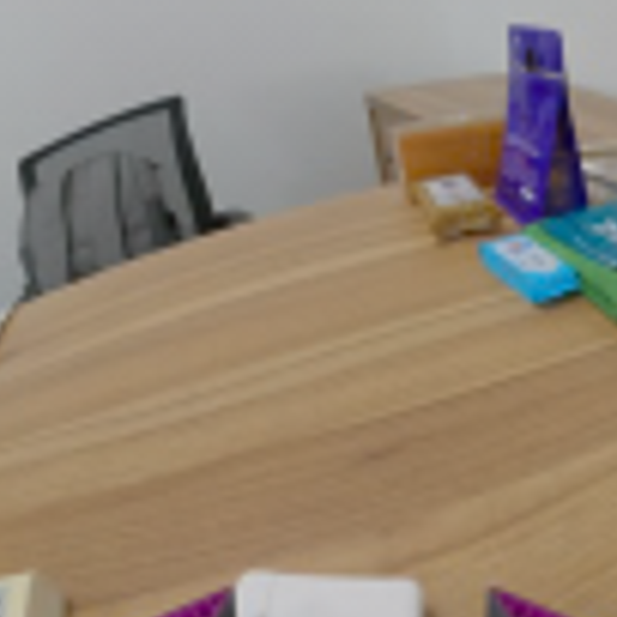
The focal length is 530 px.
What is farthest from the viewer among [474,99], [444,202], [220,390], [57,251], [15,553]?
[474,99]

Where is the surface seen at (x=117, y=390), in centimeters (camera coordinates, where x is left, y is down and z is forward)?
(15.1, 5.9, 39.6)

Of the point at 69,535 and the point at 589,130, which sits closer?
the point at 69,535

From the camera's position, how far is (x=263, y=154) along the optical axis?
166.9cm

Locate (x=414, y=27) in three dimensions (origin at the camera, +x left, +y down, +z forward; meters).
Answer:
(-0.316, -0.948, 1.550)

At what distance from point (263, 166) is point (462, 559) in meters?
1.60

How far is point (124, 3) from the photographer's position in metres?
1.33

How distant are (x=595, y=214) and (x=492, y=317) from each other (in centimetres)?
15.2

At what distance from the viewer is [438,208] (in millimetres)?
476

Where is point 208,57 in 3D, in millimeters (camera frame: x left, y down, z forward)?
(319, -783, 1482)

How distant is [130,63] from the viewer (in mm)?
1434

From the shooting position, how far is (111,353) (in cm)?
44.9

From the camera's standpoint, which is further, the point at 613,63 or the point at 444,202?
the point at 613,63

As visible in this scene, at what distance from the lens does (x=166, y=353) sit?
424 mm

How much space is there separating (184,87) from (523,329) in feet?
4.81

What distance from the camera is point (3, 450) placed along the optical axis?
0.37 meters

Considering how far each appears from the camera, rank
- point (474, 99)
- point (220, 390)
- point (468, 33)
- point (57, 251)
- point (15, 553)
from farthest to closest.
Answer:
point (468, 33) → point (474, 99) → point (57, 251) → point (220, 390) → point (15, 553)

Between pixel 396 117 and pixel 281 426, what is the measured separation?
95.6cm

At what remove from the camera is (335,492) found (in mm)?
265

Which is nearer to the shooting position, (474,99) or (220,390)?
(220,390)

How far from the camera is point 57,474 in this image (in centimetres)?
32.8

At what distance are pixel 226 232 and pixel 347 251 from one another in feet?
0.61

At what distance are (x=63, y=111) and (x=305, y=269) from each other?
1371 mm
